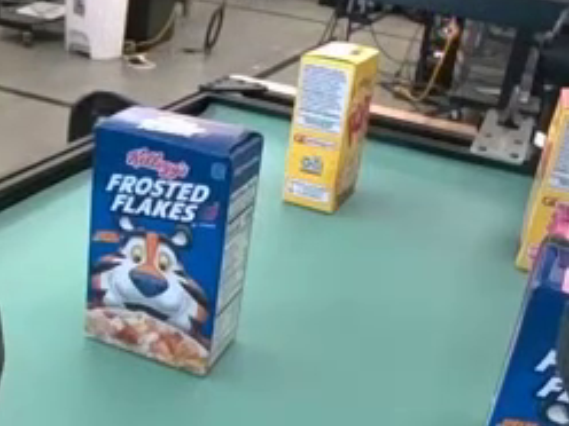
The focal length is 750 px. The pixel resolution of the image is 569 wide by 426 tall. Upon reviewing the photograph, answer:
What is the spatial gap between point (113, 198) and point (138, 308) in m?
0.059

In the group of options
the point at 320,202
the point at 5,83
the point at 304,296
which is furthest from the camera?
the point at 5,83

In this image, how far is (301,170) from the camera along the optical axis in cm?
59.3

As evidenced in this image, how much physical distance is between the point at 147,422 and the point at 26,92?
381.9 cm

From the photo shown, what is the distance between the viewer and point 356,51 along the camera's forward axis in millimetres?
587

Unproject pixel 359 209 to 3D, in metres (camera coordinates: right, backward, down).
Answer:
(0.059, -0.621, -0.003)

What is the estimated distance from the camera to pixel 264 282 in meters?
0.483

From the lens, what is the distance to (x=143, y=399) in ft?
1.183

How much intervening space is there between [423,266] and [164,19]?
5.000 meters

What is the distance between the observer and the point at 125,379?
0.372 meters

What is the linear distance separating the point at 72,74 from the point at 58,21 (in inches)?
34.81

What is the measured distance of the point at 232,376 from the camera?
0.389 m

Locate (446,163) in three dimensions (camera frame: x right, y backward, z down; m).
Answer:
(0.159, -0.758, -0.049)

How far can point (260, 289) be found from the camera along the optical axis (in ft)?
1.562

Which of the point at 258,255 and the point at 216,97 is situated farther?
the point at 216,97

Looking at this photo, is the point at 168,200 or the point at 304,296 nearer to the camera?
the point at 168,200

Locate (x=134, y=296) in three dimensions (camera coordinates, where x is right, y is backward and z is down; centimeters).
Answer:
(-7.9, -38.0, 4.3)

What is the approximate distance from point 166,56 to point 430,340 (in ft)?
15.707

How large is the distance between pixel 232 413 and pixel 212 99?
0.536 meters

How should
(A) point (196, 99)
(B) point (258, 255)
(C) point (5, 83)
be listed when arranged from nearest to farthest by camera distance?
1. (B) point (258, 255)
2. (A) point (196, 99)
3. (C) point (5, 83)

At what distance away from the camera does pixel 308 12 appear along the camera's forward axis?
638.0 centimetres

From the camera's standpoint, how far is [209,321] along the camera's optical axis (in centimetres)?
37.0

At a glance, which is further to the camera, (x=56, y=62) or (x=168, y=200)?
(x=56, y=62)
